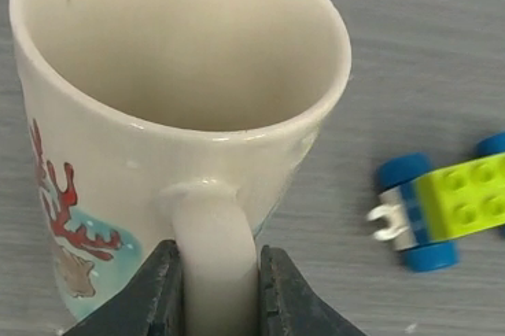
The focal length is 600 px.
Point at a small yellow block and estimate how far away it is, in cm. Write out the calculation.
Location: (497, 188)
Endpoints: (483, 158), (500, 223)
Span in pixels = √((500 − 483)² + (223 − 158)²) = 67 px
True span ≈ 3.1 cm
Distance = focal length × true span / span in pixels = 600 × 3.1 / 67 = 27.8 cm
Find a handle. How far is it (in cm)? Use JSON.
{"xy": [210, 225], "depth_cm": 13.2}
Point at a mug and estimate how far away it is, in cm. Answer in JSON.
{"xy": [183, 40], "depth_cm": 19.3}
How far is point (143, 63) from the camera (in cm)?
19.6
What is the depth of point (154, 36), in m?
0.191
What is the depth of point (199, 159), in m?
0.135
